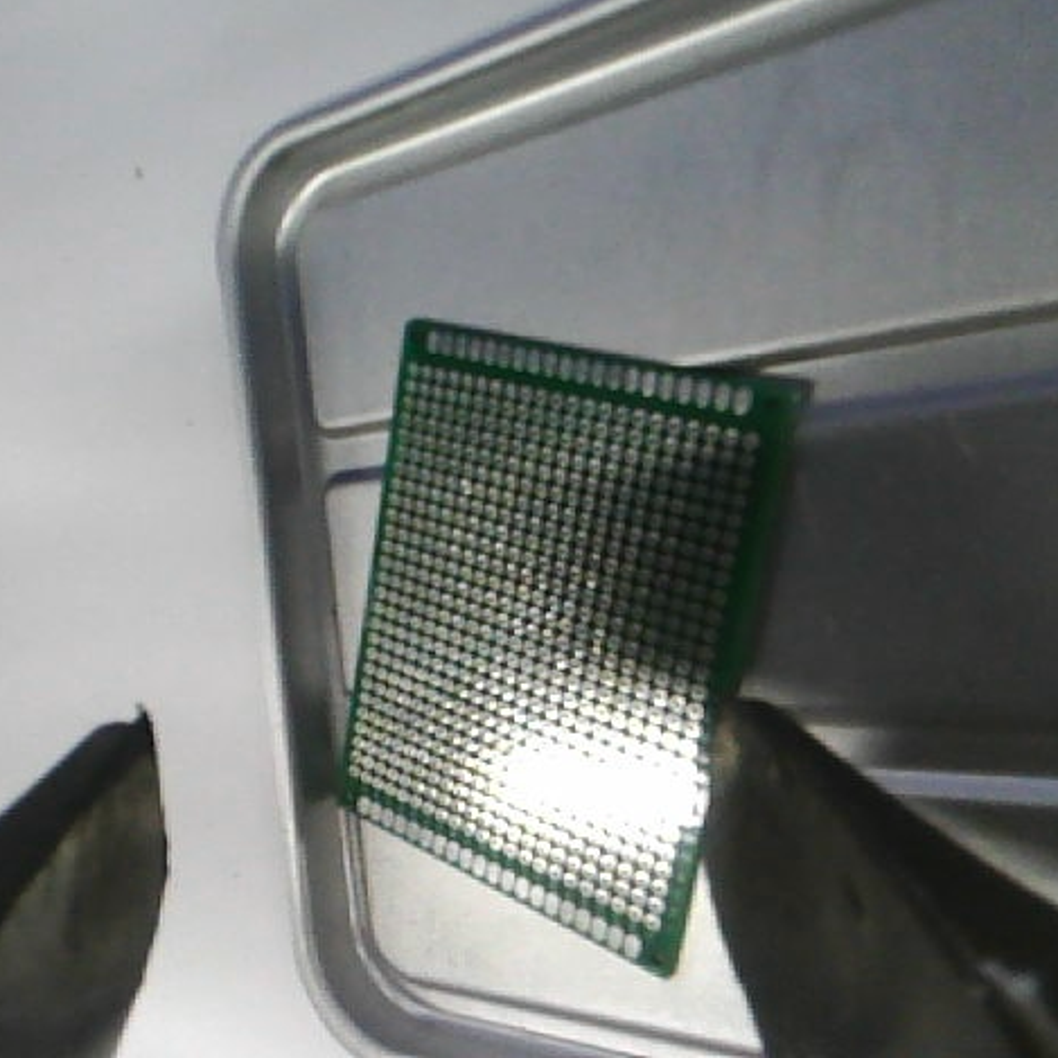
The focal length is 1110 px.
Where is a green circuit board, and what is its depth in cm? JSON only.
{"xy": [580, 499], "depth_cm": 15.2}
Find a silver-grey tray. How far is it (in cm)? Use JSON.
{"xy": [860, 183], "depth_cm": 12.9}
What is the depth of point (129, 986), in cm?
10.4
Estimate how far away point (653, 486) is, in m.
0.145
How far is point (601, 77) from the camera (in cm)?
14.7
